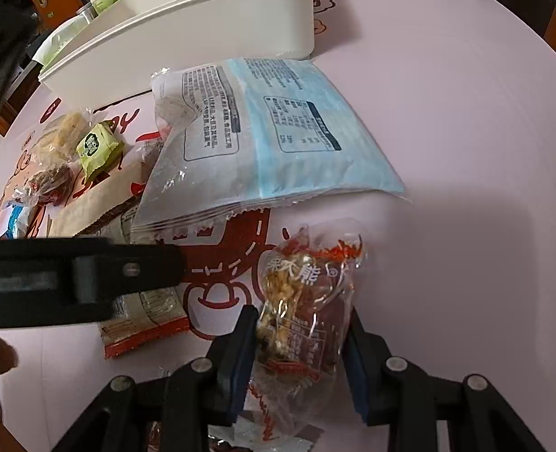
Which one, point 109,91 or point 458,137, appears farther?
point 109,91

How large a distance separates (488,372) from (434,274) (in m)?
0.063

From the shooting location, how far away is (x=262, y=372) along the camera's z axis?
9.5 centimetres

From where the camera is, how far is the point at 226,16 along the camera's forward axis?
0.550ft

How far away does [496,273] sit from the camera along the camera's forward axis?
116 mm

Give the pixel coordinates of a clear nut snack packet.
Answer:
[296, 290]

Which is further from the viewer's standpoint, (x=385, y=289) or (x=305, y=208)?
(x=305, y=208)

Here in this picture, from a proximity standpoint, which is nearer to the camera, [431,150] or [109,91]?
[431,150]

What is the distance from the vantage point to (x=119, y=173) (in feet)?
0.578

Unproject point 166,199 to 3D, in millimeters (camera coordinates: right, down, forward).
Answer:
(-50, -12, 117)

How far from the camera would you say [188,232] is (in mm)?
161

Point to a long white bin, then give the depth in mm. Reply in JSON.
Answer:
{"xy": [224, 19], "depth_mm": 170}

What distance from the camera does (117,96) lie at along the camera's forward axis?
245 millimetres

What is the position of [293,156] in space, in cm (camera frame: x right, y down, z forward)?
(0.6, -3.1, 11.9)

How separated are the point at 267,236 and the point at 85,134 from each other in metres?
0.246

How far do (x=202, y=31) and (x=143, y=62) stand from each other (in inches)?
2.74

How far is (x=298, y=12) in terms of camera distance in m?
0.165

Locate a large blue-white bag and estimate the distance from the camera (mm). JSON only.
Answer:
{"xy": [278, 132], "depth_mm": 122}

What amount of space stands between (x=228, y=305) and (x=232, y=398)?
0.075 metres

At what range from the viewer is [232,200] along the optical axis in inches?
4.74
